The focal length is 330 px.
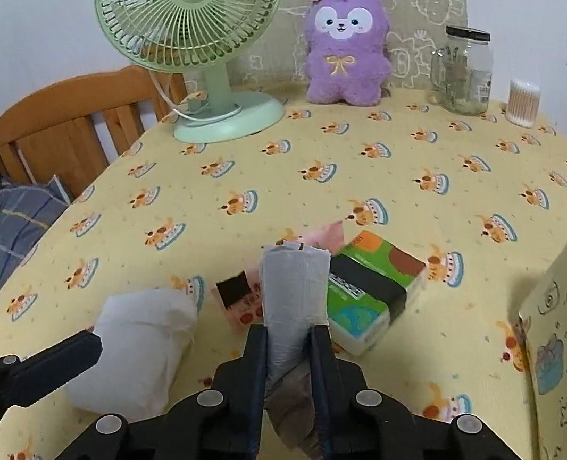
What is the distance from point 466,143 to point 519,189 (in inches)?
4.20

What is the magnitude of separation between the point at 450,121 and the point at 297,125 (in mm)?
224

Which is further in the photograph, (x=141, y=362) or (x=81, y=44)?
(x=81, y=44)

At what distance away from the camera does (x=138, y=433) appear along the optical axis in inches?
2.51

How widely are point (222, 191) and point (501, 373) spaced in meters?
0.289

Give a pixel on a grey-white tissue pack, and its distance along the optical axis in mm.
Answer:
[292,292], 118 mm

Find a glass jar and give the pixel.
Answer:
[465, 69]

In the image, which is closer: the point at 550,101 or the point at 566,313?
the point at 566,313

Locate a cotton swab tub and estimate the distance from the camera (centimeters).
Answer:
(523, 101), 38.9 centimeters

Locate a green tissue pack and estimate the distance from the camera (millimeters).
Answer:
(370, 292), 180 millimeters

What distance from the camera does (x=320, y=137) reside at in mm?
397

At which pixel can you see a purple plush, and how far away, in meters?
(345, 43), 0.429 meters

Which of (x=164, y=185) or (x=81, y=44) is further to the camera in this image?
(x=81, y=44)

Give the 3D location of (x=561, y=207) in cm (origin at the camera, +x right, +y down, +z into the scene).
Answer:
(28.9, -3.0, 24.9)

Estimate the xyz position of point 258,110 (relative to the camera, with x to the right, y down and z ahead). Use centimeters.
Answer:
(-3.7, -17.4, 45.4)

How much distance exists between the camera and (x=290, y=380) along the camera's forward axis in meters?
0.110

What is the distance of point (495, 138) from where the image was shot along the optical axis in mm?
370

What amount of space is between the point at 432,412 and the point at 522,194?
25.2 centimetres

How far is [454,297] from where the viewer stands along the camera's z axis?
195mm

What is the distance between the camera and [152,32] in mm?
290

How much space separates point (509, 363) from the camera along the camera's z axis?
0.151 metres

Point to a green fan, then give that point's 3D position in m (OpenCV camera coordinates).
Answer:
(194,27), at (-0.097, -0.225, 0.303)

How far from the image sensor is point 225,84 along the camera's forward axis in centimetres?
44.5
